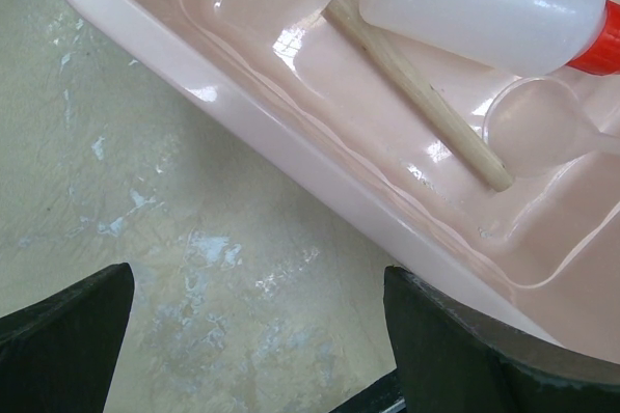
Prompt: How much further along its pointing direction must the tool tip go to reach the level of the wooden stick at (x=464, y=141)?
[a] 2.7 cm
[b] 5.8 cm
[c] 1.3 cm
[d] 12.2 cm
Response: d

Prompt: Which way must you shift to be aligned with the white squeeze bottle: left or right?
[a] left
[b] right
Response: b

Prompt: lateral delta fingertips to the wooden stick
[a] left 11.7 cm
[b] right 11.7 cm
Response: b

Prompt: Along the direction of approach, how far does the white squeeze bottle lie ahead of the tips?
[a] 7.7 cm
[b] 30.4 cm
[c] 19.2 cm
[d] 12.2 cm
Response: d

